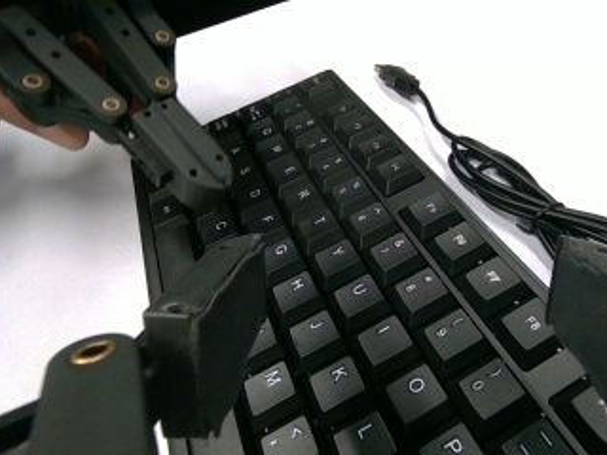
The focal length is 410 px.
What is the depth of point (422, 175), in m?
0.177
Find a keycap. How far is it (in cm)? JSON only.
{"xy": [272, 399], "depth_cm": 12.5}
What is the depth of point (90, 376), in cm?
5.5
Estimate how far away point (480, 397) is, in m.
0.113
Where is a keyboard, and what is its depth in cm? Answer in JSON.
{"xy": [408, 363], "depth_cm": 12.6}
